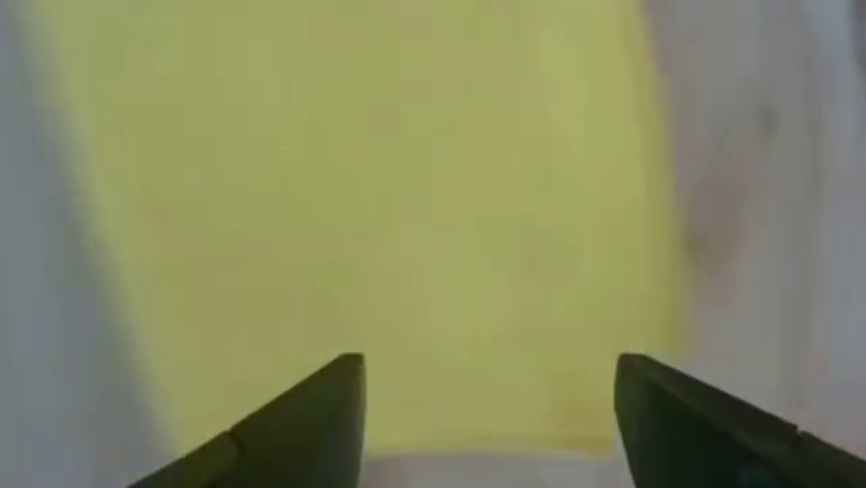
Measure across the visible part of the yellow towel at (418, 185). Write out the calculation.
True size ~ 19.6 cm
Edges: (83, 185), (670, 185)
Size in pixels = 670 - 83 = 587 px
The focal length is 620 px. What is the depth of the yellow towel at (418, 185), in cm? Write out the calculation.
Distance from the camera = focal length * true size / size in pixels = 620 * 19.6 / 587 = 20.7 cm
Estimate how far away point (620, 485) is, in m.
0.224
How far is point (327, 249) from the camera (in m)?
0.209
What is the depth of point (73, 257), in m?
0.206
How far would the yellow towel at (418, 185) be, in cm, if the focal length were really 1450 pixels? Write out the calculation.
Distance from the camera = focal length * true size / size in pixels = 1450 * 19.6 / 587 = 48.4 cm
